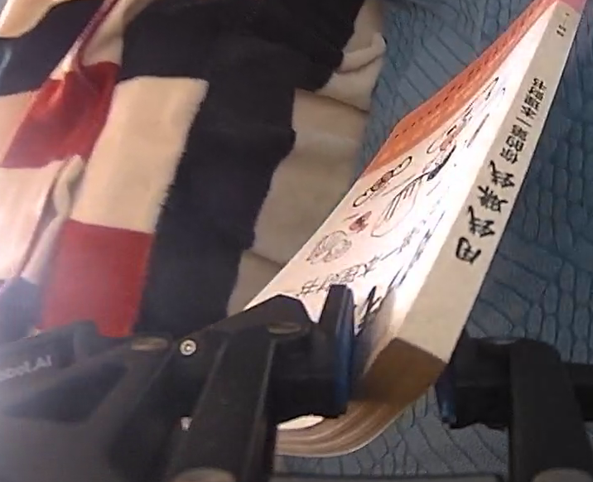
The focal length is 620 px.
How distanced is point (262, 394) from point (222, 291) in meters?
0.35

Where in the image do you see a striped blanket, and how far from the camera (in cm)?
[144,63], 44.9 cm

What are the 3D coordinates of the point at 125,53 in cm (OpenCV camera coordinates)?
(-14.0, -14.5, 46.5)

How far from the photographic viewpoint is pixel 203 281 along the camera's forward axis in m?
0.42

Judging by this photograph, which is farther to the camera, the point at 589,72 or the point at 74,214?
the point at 74,214

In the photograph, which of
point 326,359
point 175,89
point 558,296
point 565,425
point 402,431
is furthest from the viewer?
point 175,89

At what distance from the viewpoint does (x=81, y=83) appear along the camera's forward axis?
47.9 cm

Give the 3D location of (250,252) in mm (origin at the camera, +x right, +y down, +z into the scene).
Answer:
(-32, 8, 433)

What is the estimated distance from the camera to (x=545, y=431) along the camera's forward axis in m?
0.07

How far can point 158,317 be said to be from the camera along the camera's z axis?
410 millimetres

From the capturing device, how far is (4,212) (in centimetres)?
53.1

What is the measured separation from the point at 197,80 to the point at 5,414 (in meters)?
0.39

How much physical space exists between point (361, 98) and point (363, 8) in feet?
0.26

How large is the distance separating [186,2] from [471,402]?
0.43 metres

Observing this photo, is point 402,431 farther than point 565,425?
Yes

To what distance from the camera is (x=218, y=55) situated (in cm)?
43.4

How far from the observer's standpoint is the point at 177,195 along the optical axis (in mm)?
417

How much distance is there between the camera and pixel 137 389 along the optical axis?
80 millimetres
